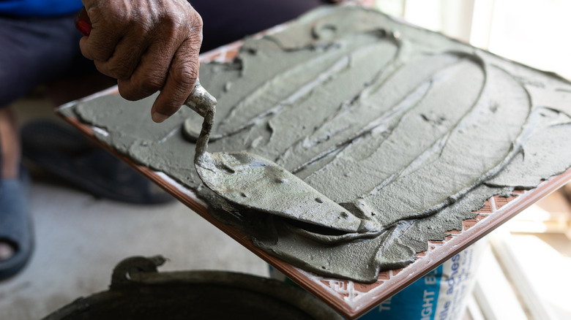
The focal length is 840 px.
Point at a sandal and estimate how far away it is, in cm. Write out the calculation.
Position in the image: (86, 164)
Endpoints: (21, 131), (172, 199)
Span in the image = √((172 − 21)² + (199 − 131)²) = 166 px
Physical span ≈ 22.0 cm
Distance = focal length × physical span ÷ span in the image = 840 × 22.0 ÷ 166 = 111.3 cm
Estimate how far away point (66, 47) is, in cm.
99.1
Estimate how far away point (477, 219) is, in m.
0.602
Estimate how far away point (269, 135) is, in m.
0.696
